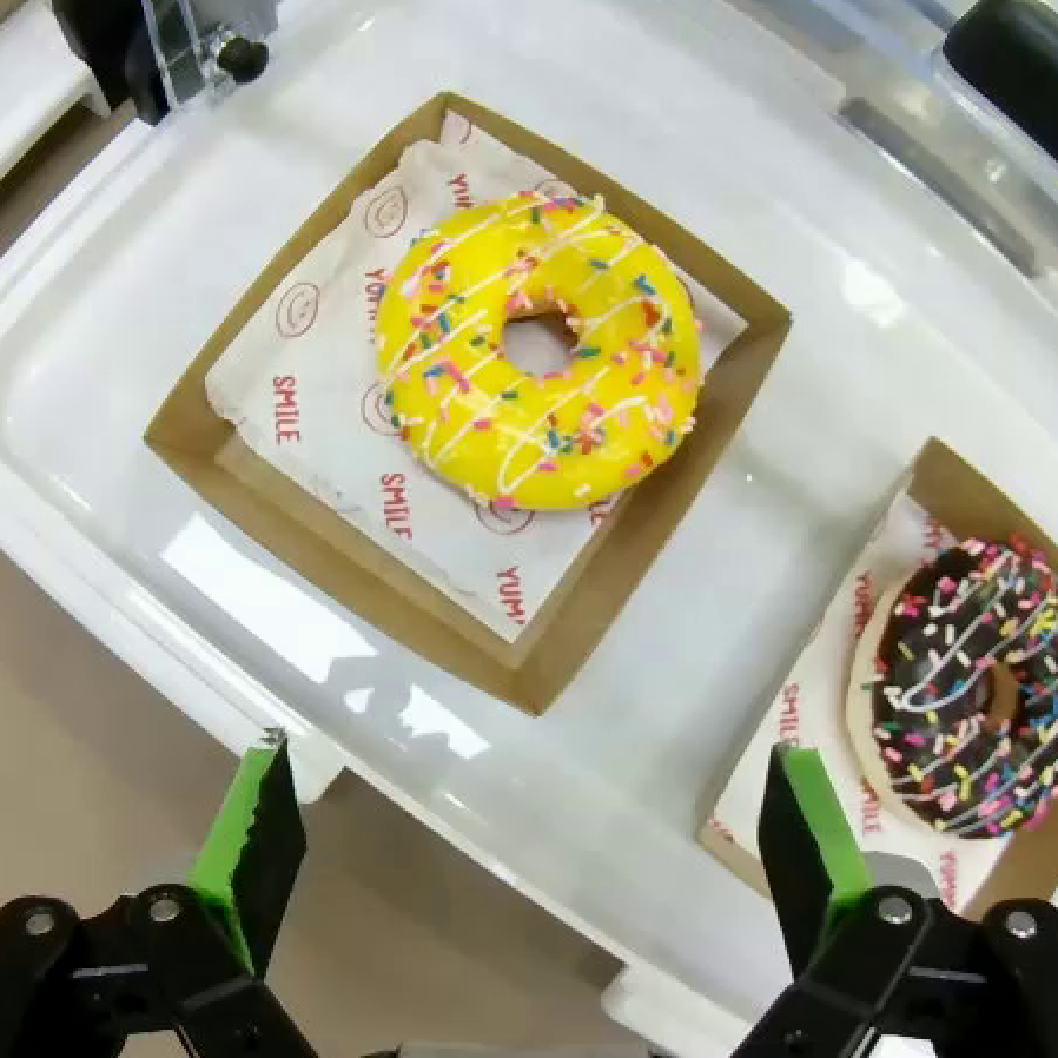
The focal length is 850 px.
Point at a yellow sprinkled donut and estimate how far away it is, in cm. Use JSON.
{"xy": [564, 439], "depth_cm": 22.2}
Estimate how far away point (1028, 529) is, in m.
0.24
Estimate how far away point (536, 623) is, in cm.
24.5
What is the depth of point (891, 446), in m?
0.27
